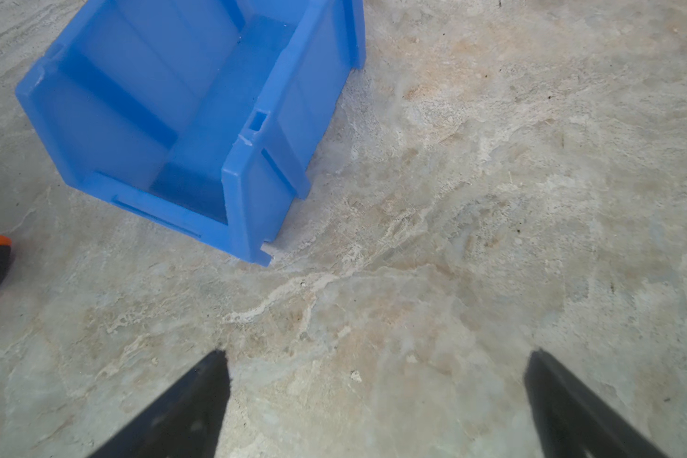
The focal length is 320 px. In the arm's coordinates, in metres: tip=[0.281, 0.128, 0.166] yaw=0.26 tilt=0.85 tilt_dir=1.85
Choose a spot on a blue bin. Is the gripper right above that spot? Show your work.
Blue bin: at (178, 95)
Where the gripper would land: (383, 339)
Error right in the picture ≈ -0.183 m
Error up in the picture ≈ 0.191 m
Picture right, in the arm's axes = (cos(yaw), sin(yaw)) = (cos(0.26), sin(0.26)) = (0.966, 0.257)
Picture up, in the arm's axes = (-sin(yaw), cos(yaw)) = (-0.257, 0.966)
Move = error right · picture right + error up · picture up = -0.183 · (0.966, 0.257) + 0.191 · (-0.257, 0.966) = (-0.226, 0.137) m
Target = tip + move = (0.281, 0.128) + (-0.226, 0.137) = (0.055, 0.265) m
Distance to move = √((-0.226)² + 0.137²) = 0.264 m
Lined up (within 0.02 m)? 0.264 ≥ 0.02, so no
